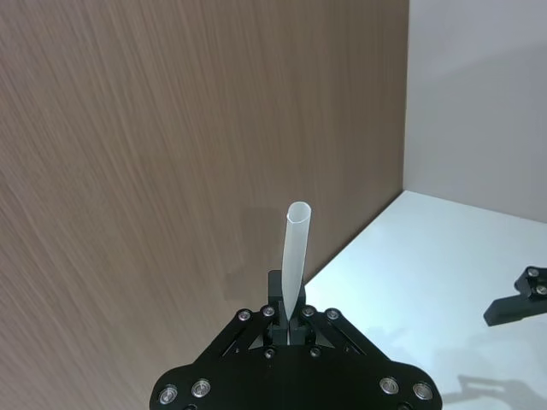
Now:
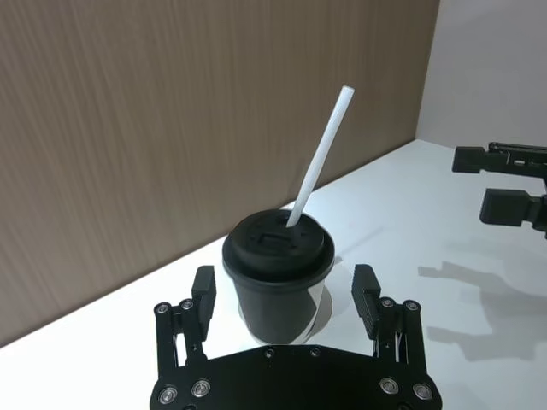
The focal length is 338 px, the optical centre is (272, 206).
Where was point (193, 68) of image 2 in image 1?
[172, 217]
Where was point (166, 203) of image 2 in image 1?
[162, 347]
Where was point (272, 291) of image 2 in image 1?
out of view
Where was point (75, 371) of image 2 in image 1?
out of view
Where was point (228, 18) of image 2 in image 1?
[201, 158]
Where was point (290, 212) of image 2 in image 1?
hidden
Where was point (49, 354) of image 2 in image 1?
out of view
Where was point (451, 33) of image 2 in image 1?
[425, 92]
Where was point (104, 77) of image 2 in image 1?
[79, 262]
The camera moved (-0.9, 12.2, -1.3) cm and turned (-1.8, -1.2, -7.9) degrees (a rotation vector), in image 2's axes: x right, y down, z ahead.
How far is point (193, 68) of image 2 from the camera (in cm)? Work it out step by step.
Same point in image 1: (172, 217)
Lens distortion: small
Corrected for the turn = (172, 217) rotated by (1.8, 1.2, 7.9) degrees = (180, 193)
Parallax in y = 193 - 68 = 125 px
Pixels from centre = 193 - 206 = -13 px
Depth = (focal length * move down - pixels from centre * move ahead) / parallax = (338 * 12.2 - (-13) * (-1.3)) / 125 = (4123.6 - 16.9) / 125 = 4106.7 / 125 = 32.9 cm
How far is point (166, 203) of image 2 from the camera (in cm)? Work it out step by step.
Same point in image 1: (162, 347)
Lens distortion: small
Corrected for the turn = (162, 347) rotated by (1.8, 1.2, 7.9) degrees = (154, 318)
Parallax in y = 318 - 203 = 115 px
Pixels from centre = 318 - 206 = 112 px
Depth = (focal length * move down - pixels from centre * move ahead) / parallax = (338 * 12.2 - 112 * (-1.3)) / 115 = (4123.6 - (-145.6)) / 115 = 4269.2 / 115 = 37.1 cm
